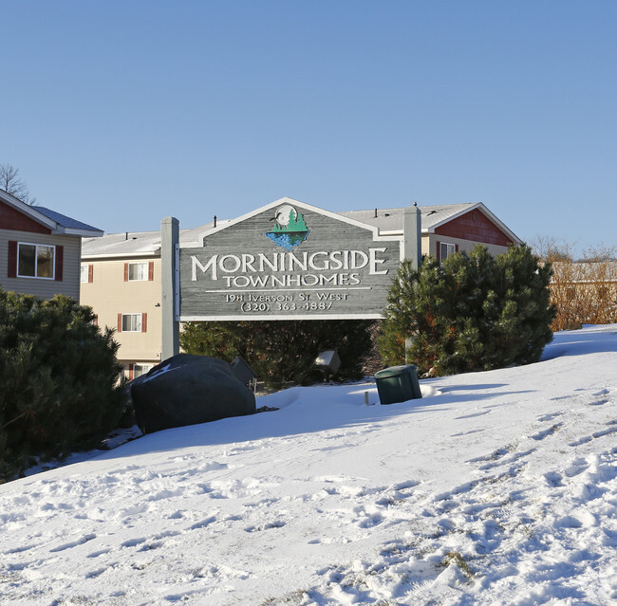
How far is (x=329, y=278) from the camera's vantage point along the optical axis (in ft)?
53.7

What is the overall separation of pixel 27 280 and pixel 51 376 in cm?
1441

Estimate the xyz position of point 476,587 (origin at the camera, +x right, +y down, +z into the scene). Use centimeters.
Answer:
(93, 158, 392)

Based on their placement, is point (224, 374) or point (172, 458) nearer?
point (172, 458)

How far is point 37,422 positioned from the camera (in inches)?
375

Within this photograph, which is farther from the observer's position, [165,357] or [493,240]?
[493,240]

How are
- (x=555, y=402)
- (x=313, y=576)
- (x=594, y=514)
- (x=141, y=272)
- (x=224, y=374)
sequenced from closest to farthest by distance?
(x=313, y=576)
(x=594, y=514)
(x=555, y=402)
(x=224, y=374)
(x=141, y=272)

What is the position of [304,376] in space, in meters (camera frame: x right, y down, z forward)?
(-0.11, 1.91, 18.27)

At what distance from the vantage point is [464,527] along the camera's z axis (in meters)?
4.81

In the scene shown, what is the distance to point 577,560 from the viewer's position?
426cm

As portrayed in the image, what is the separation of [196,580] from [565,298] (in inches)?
1090

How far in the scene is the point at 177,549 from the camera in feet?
15.7

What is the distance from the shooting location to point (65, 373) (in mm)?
9797

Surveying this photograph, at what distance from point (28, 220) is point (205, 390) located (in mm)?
15302

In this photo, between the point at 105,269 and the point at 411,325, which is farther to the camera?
the point at 105,269

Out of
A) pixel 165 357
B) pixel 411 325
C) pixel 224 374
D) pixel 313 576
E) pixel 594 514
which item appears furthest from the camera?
pixel 165 357

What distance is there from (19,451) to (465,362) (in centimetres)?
831

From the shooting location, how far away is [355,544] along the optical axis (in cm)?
459

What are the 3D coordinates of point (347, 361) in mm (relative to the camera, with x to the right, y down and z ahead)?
(1070, 1598, 19266)

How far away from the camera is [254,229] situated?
55.5ft

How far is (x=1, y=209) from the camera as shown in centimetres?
2264

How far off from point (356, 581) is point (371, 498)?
5.05 feet

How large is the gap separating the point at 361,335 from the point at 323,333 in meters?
1.20
